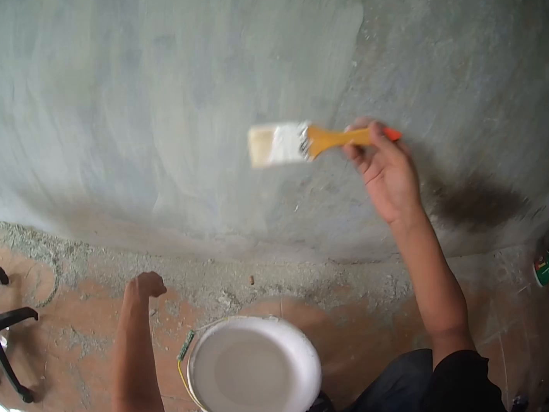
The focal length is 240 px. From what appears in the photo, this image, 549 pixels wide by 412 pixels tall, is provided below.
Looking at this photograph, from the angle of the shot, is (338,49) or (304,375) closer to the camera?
(338,49)

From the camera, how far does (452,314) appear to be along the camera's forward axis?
0.251 meters

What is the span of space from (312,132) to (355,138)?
0.054 m

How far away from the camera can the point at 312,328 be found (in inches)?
27.40

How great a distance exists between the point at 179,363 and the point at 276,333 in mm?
240

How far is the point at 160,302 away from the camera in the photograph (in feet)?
2.130

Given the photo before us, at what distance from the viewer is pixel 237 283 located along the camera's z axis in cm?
75.8

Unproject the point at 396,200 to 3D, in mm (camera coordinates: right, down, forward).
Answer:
(144, -6, 255)

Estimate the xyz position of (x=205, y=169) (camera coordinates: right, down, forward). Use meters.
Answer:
(-0.151, -0.079, 0.498)

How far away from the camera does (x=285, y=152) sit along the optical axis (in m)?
0.293

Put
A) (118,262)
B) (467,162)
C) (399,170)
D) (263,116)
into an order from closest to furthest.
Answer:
1. (399,170)
2. (263,116)
3. (467,162)
4. (118,262)

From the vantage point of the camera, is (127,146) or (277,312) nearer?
(127,146)

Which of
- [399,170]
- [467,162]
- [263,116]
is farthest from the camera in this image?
[467,162]

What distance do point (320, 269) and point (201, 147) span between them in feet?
1.998

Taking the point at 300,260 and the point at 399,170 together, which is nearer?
the point at 399,170

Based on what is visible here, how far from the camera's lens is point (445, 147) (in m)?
0.484

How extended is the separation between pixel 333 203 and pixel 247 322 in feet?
1.199

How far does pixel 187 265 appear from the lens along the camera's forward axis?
761mm

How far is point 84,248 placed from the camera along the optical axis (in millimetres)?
687

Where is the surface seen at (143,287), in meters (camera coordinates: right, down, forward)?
(-0.254, 0.160, 0.392)

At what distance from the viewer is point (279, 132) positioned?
28.6cm

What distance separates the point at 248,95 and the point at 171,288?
62.8 centimetres

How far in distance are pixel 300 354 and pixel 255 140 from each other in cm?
48.9
